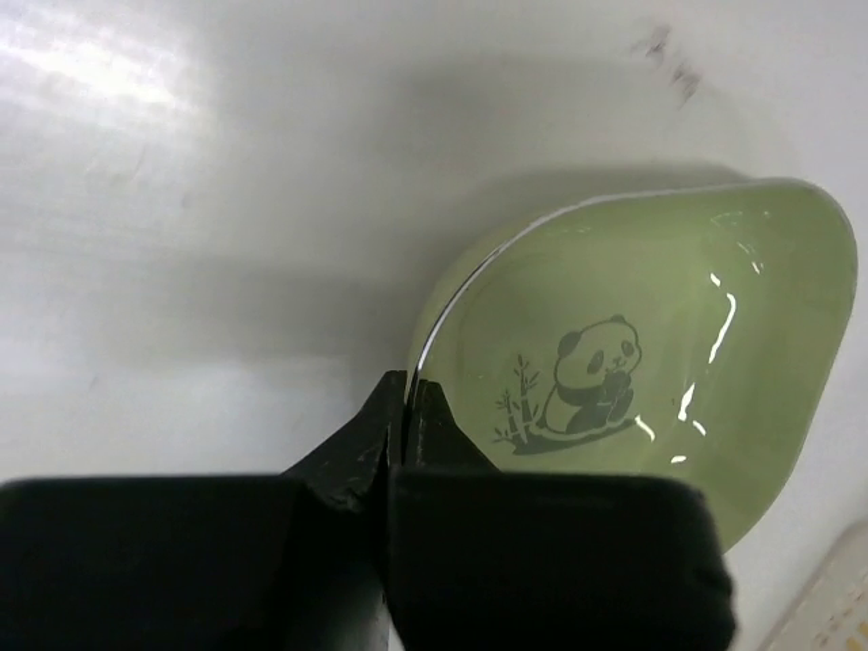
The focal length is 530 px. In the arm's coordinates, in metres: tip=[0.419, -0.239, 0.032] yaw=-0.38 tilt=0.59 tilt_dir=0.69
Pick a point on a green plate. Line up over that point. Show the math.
Green plate: pixel (643, 332)
Spot straight below the gripper: (397, 365)
Error right in the image ≈ 0.086 m
Error up in the image ≈ 0.004 m
Image right, in the arm's axes = (cos(yaw), sin(yaw)) = (cos(-0.38), sin(-0.38)) = (0.929, -0.371)
Image up, in the arm's axes = (-sin(yaw), cos(yaw)) = (0.371, 0.929)
Move = error right × image right + error up × image up = 0.086 × (0.929, -0.371) + 0.004 × (0.371, 0.929) = (0.081, -0.028) m
Goal = tip + move = (0.419, -0.239) + (0.081, -0.028) = (0.500, -0.267) m
Length of the move = √(0.081² + (-0.028)²) = 0.086 m
Lined up before moving (within 0.02 m)? 0.086 ≥ 0.02, so no
